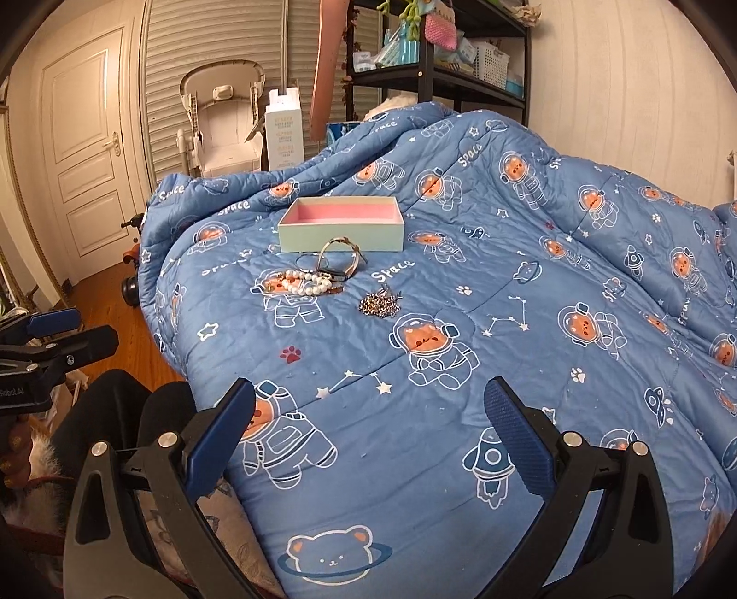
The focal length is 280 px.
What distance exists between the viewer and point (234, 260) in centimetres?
42.0

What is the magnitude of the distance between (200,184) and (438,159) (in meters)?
0.519

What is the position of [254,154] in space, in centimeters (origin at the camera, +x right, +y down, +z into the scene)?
(-60.7, -76.7, 129.8)

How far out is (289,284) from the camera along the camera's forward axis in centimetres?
36.1

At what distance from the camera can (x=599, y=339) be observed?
0.275m

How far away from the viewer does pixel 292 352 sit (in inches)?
10.46

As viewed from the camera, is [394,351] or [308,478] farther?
[394,351]

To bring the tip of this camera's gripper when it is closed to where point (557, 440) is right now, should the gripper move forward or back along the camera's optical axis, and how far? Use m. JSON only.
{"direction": "back", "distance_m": 0.066}

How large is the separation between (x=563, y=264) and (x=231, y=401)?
552mm

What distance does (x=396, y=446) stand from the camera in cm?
19.4

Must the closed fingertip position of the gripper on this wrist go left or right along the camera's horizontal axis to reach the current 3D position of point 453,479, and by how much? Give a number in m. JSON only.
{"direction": "right", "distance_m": 0.060}

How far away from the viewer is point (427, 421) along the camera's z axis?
212 millimetres

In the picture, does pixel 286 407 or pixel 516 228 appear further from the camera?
pixel 516 228

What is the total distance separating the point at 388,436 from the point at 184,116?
176.3 centimetres

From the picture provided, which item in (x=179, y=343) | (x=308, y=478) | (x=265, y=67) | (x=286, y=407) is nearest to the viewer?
(x=308, y=478)

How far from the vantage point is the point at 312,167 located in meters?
0.601

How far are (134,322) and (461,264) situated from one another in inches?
61.77

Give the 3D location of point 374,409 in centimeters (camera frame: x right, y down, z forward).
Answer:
(0.6, 9.3, 22.2)

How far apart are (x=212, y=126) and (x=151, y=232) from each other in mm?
1178

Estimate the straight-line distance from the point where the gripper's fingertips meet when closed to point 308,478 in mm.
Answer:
109

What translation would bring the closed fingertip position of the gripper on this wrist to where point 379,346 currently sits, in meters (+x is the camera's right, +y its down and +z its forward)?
(0.010, 0.013, 0.156)

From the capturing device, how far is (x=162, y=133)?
3.535 feet

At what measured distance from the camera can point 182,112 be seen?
1068 millimetres

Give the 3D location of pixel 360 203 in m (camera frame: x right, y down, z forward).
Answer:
(-0.015, -0.189, 0.550)

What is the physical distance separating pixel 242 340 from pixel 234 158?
4.508ft

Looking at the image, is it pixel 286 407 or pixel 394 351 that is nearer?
pixel 286 407

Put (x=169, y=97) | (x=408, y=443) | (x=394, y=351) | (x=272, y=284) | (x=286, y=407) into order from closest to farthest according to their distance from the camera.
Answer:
(x=408, y=443), (x=286, y=407), (x=394, y=351), (x=272, y=284), (x=169, y=97)
